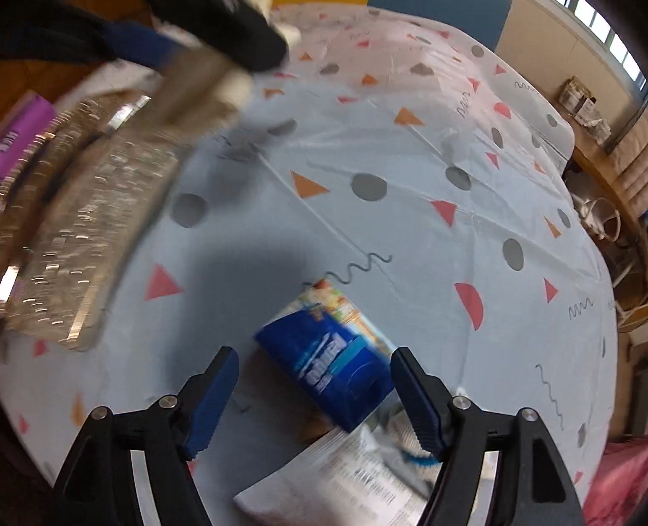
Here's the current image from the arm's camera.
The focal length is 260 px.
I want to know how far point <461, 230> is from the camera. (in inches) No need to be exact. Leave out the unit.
8
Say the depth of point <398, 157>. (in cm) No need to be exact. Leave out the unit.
22
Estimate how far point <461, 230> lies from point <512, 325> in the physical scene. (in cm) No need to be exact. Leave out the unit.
9
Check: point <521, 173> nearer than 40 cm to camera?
Yes.
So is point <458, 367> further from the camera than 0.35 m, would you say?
No.
